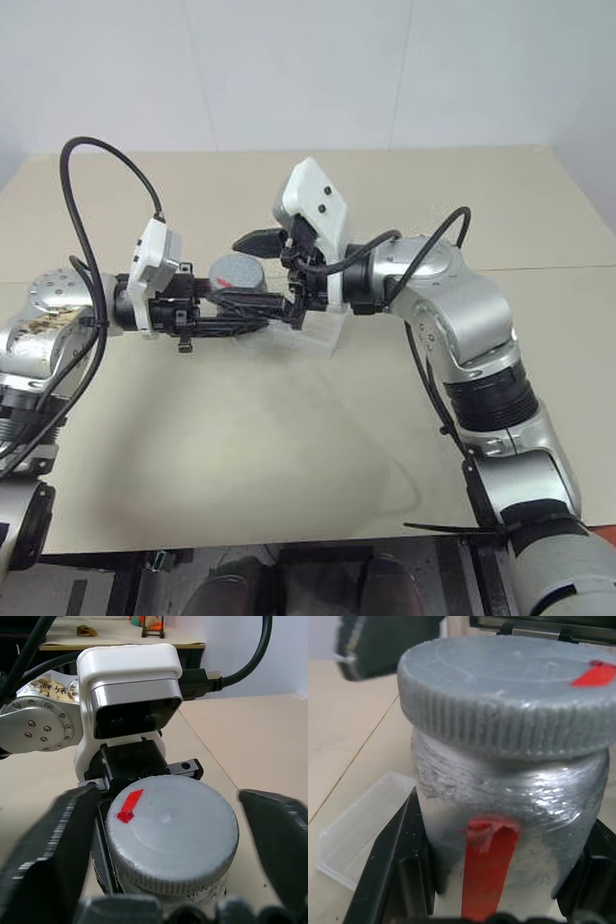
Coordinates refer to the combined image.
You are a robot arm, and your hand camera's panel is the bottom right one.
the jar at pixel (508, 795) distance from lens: 5.2 centimeters
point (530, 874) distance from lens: 5.9 centimeters
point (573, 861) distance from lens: 6.1 centimeters
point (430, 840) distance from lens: 6.3 centimeters
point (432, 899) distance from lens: 6.8 centimeters
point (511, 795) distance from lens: 5.2 centimeters
